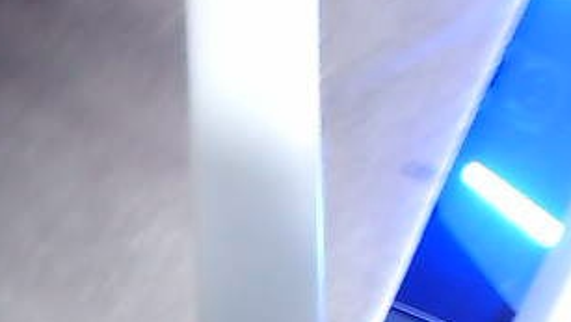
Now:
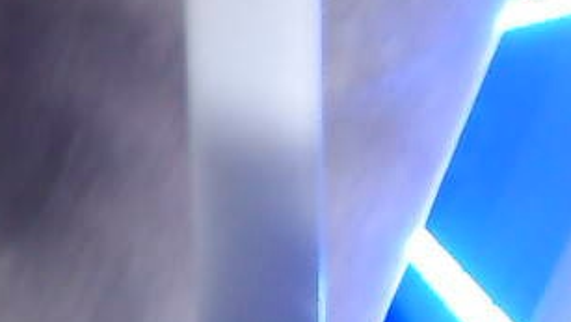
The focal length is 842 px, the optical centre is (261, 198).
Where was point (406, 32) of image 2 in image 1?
out of view
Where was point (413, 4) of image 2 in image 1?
out of view
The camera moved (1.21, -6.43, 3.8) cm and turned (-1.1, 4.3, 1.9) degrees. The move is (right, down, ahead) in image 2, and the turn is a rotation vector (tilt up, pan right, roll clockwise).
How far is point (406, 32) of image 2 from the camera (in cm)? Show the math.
Same point in image 1: out of view, so can't triangulate
Depth by eye: about 19.5 cm
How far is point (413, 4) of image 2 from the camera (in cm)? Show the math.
Same point in image 1: out of view, so can't triangulate
Depth by eye: about 19.4 cm
